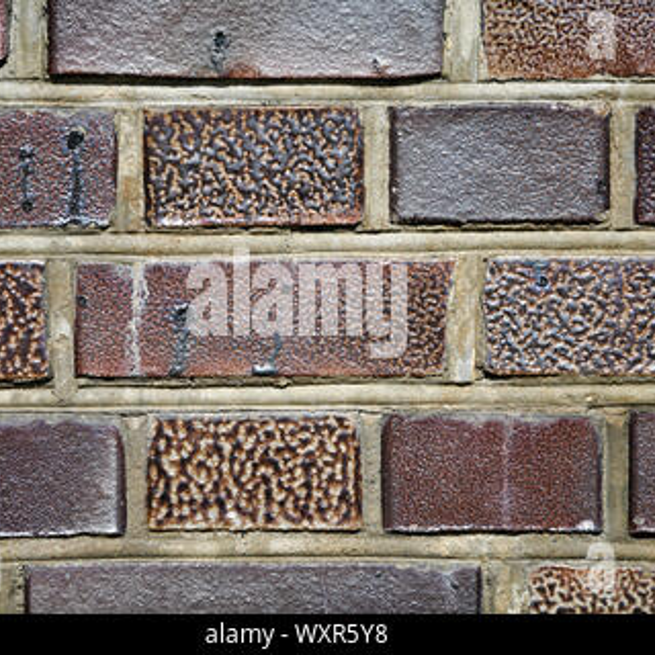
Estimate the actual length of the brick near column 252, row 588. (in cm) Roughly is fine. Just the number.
24

